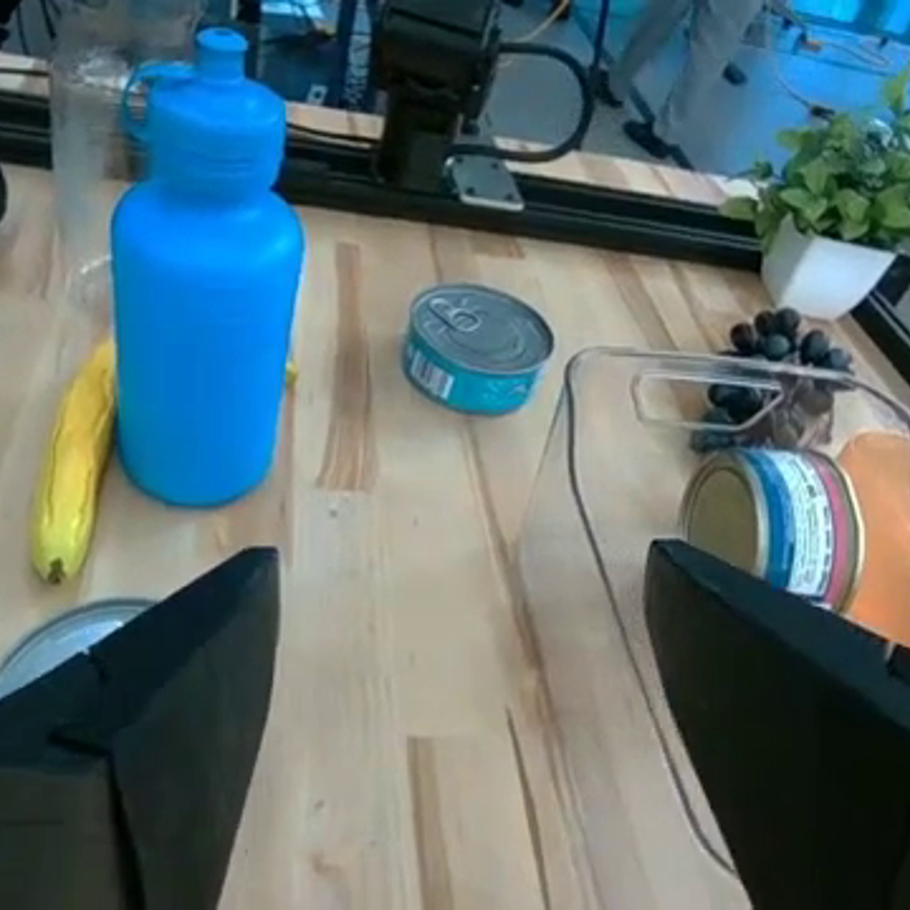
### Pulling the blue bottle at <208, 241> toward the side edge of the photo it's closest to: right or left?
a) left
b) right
a

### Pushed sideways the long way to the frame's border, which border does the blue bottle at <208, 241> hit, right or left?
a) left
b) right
b

